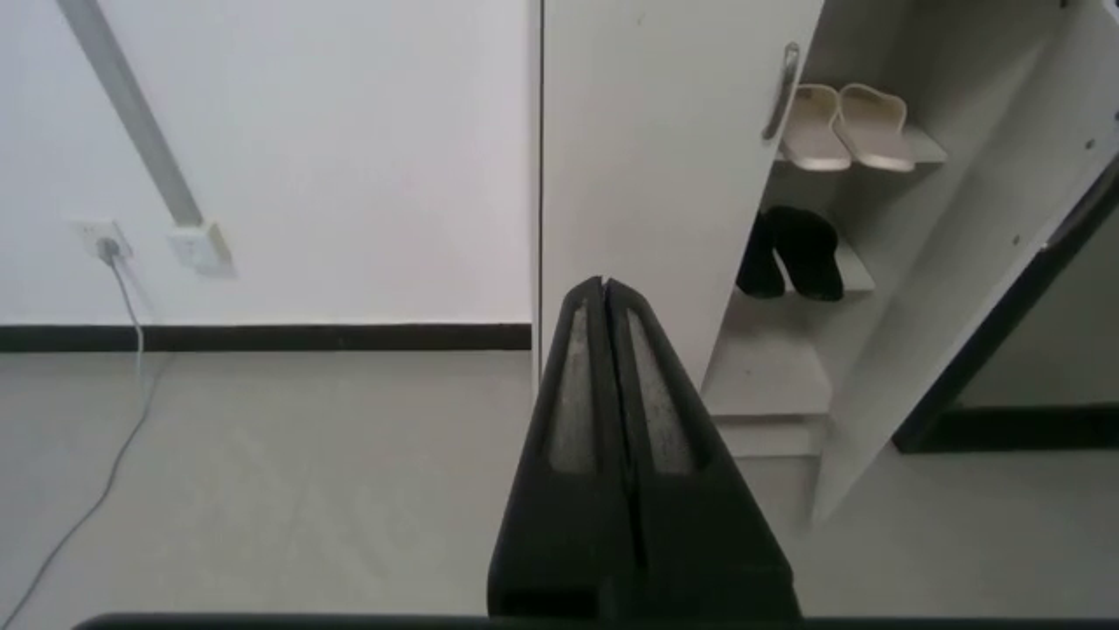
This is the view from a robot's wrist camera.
Would a leftward swipe starting at the white wall socket, as seen by the camera, head toward the black slipper? Answer: no
Suppose you stand behind the camera facing the same way. Which shoulder, right or left, is the metal handle farther from? Answer: left
If you number the objects in this photo along a horizontal line so that the black slipper gets a larger number than the white wall socket, do you start counting from the left or right? Answer: left
If the black slipper were moved to exactly where the metal handle is, would it look bigger in the photo? Answer: yes
Considering only the white wall socket and the metal handle, is the metal handle in the background or the foreground? Answer: the foreground
To drag a selection box from the center of the black slipper to the center of the metal handle in top-origin pixel coordinates, would the y displacement be negative or positive? Answer: negative
